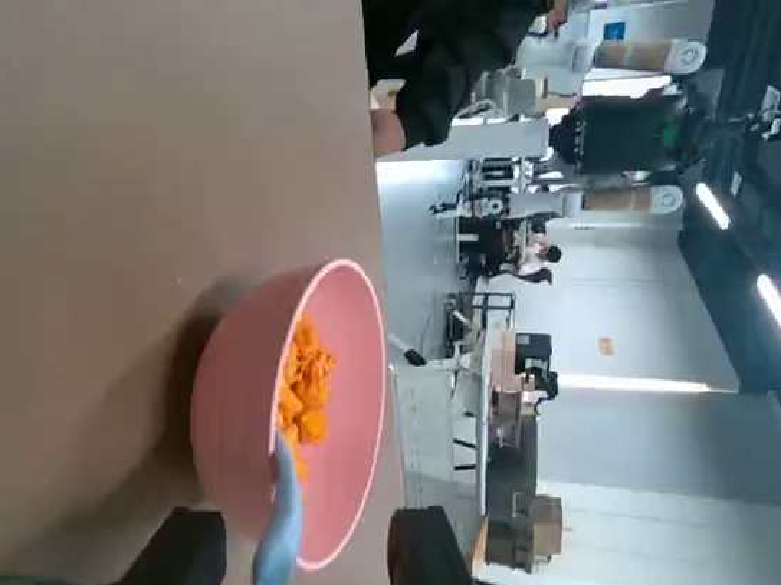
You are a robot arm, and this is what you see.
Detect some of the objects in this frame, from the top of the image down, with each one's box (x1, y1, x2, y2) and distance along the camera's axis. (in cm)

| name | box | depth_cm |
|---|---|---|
| pink bowl | [191, 260, 385, 571] | 19.5 |
| orange food piece | [278, 316, 335, 480] | 28.8 |
| cardboard box | [529, 496, 562, 558] | 289.3 |

